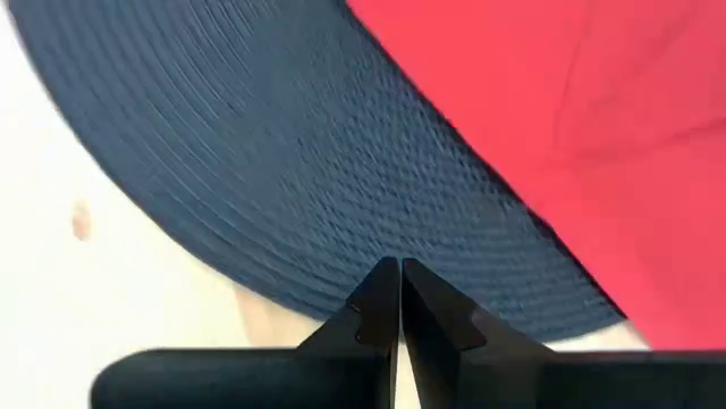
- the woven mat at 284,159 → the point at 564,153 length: 12 cm.
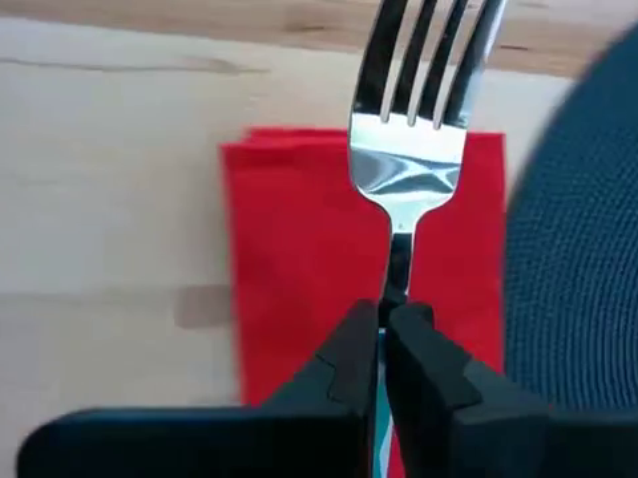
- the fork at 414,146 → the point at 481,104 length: 9 cm.
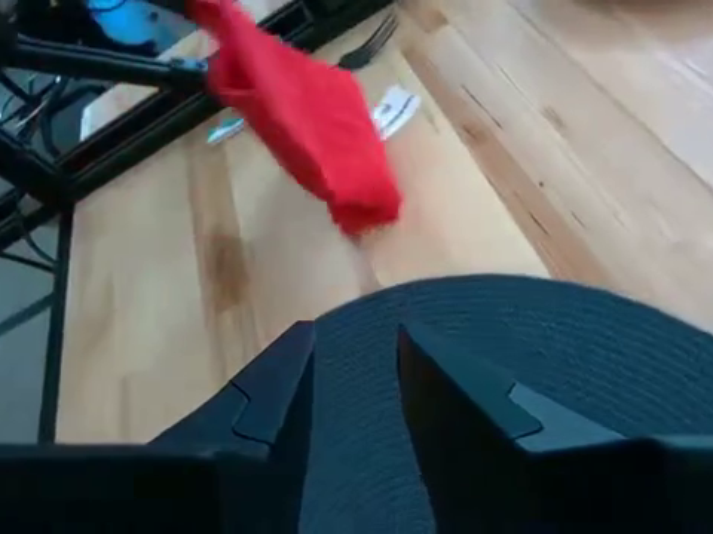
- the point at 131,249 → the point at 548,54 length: 39 cm.
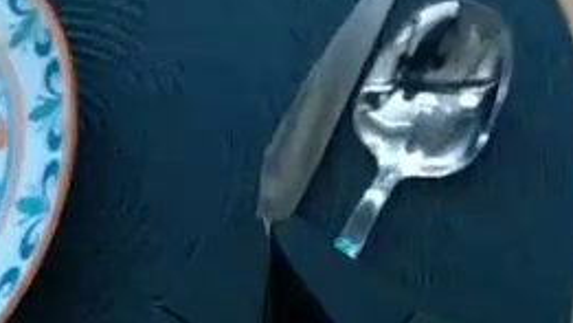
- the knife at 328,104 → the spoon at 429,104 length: 4 cm.
